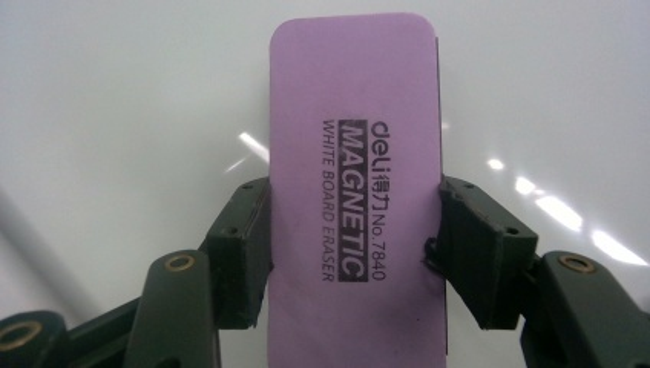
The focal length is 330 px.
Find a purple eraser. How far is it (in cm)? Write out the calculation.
Position in the image: (357, 293)
Endpoints: (273, 190), (436, 190)
Size in pixels = 436 − 273 = 163 px
Physical size ≈ 4.8 cm
Distance = focal length × physical size ÷ size in pixels = 330 × 4.8 ÷ 163 = 9.7 cm
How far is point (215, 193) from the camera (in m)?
0.181
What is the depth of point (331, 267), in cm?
9.8
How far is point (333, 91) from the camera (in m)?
0.098
